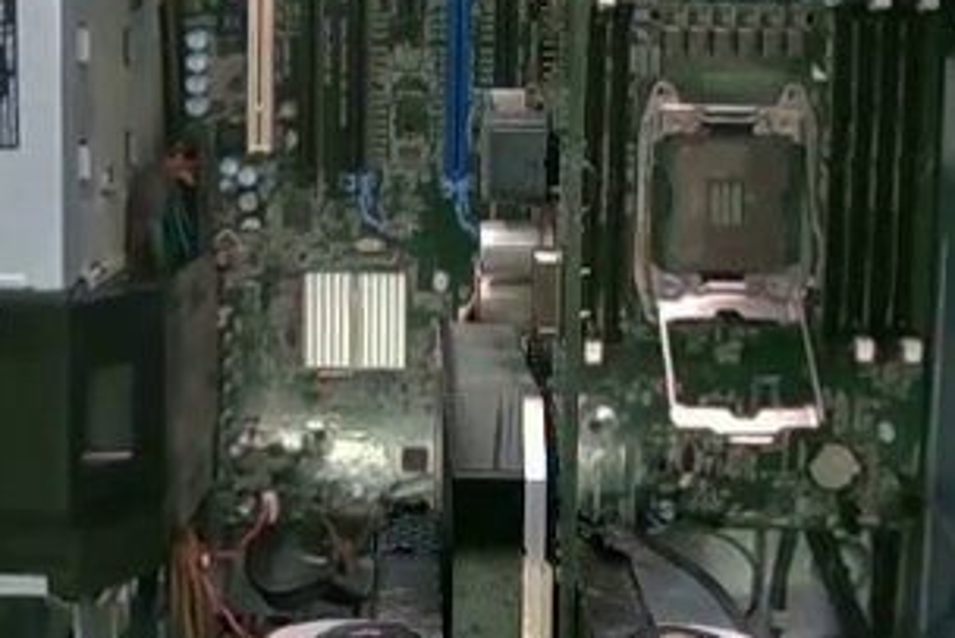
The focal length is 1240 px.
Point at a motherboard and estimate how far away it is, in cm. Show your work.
Location: (375, 61)
Endpoints: (205, 165), (934, 165)
Apparent size = 934 - 205 = 729 px
True size ~ 30.9 cm
Distance from the camera = focal length * true size / apparent size = 1240 * 30.9 / 729 = 52.6 cm
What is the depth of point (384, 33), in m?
0.52
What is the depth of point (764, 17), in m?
0.52
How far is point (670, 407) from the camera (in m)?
0.49
